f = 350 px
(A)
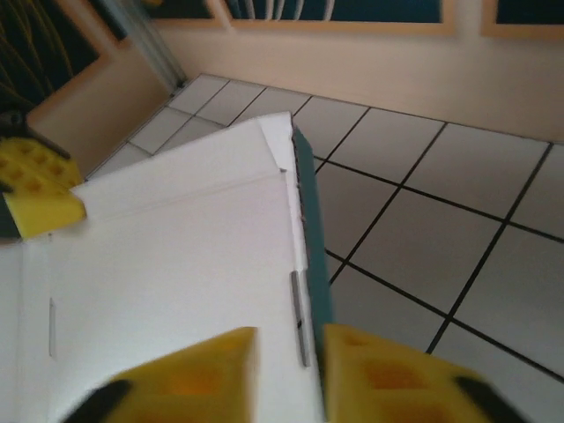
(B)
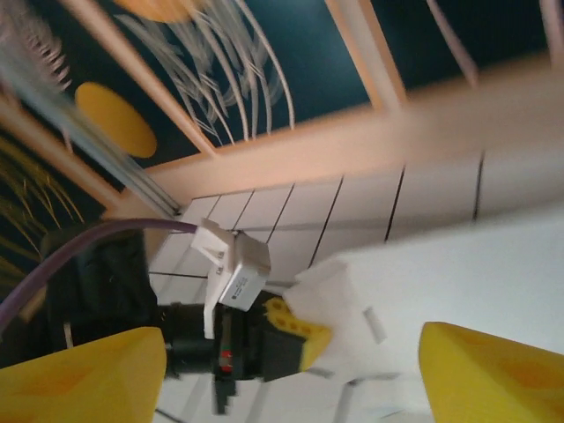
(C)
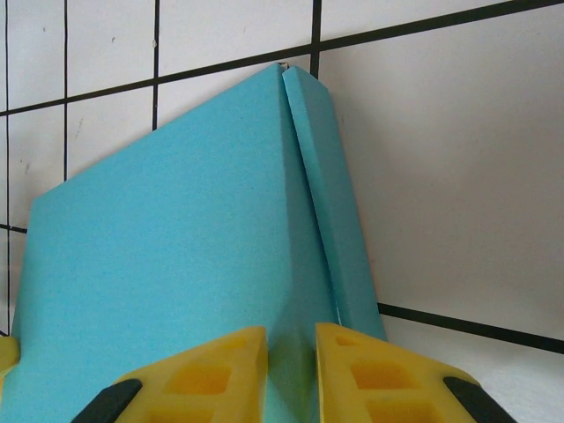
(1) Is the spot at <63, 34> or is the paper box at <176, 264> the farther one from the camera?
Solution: the spot at <63, 34>
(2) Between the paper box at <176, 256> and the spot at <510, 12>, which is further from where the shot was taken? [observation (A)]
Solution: the spot at <510, 12>
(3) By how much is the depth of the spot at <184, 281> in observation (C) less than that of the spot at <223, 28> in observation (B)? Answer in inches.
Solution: 12.3 inches
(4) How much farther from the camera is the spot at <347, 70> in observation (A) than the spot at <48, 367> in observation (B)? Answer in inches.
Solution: 13.9 inches
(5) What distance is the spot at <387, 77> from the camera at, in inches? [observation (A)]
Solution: 15.4 inches
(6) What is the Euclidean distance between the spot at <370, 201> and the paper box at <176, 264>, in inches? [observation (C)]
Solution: 3.0 inches
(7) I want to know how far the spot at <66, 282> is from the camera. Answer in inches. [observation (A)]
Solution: 9.3 inches
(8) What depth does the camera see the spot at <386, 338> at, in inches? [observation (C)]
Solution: 5.0 inches
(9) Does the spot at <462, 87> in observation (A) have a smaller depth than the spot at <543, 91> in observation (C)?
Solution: no
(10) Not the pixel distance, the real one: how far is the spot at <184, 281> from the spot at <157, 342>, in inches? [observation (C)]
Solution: 1.1 inches
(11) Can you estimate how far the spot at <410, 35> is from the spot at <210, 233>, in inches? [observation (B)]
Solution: 11.5 inches
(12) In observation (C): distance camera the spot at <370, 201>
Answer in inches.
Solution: 5.1 inches
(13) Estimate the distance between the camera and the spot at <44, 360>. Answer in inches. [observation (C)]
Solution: 7.2 inches
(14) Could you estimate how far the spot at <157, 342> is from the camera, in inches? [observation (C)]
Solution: 5.1 inches
